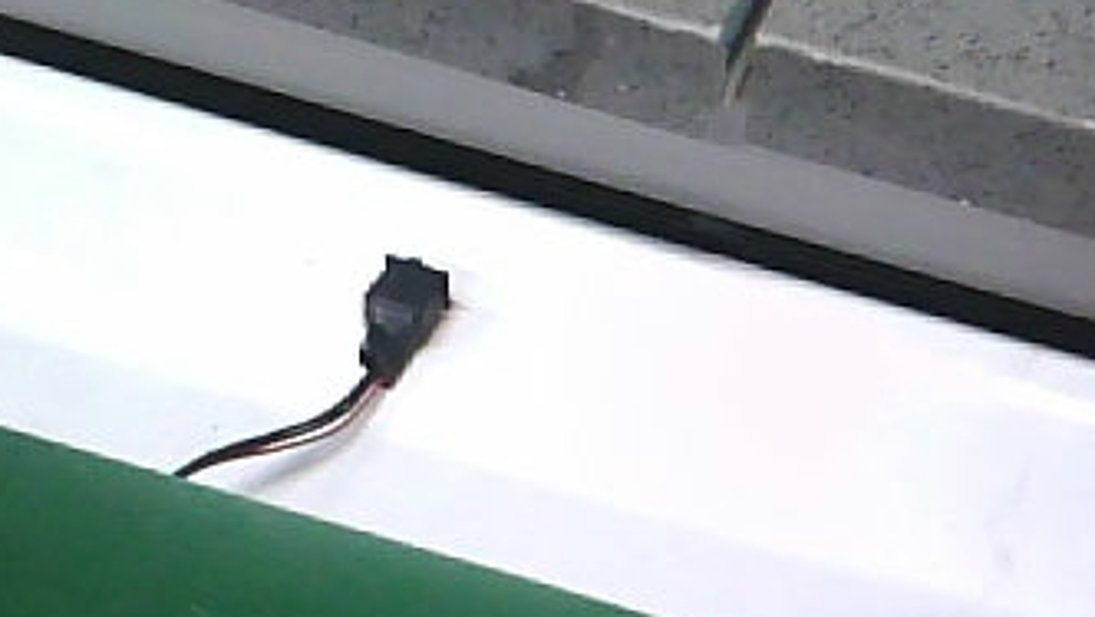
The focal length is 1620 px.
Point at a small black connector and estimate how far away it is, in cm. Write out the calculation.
Location: (410, 298)
Edges: (366, 369), (429, 264)
Apparent size = √((429 - 366)² + (369 - 264)²) = 122 px
True size ≈ 3.9 cm
Depth = focal length · true size / apparent size = 1620 · 3.9 / 122 = 51.8 cm
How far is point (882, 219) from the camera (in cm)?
50.1
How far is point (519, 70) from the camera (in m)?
0.48
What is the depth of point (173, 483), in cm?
36.4
